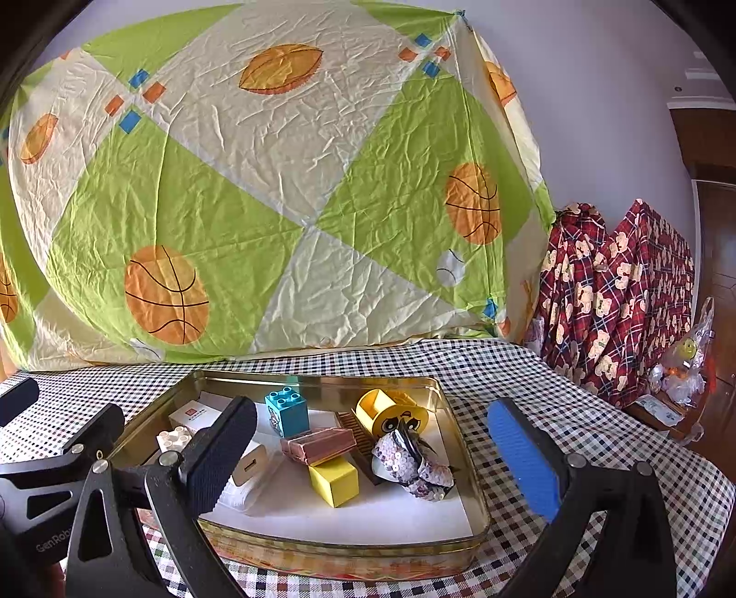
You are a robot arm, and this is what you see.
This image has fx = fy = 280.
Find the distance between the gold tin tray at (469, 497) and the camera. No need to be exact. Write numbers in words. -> sixteen centimetres
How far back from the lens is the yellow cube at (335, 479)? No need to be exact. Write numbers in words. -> seventeen centimetres
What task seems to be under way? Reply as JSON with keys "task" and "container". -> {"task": "picking up or sorting small objects", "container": "shallow metal tin"}
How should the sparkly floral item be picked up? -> Grip it gently around its middle so the decorations aren't crushed or pulled off.
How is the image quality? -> The scene is evenly lit and fairly sharp, with wide-angle distortion and dark corners.
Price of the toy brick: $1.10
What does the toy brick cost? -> $1.10
